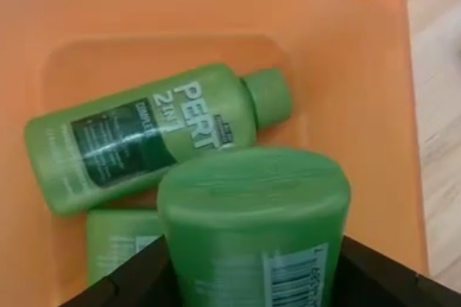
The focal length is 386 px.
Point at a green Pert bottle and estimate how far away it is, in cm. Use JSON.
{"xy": [253, 266], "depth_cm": 7.2}
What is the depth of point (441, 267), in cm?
18.1
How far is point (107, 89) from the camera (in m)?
0.163
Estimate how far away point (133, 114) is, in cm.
13.4
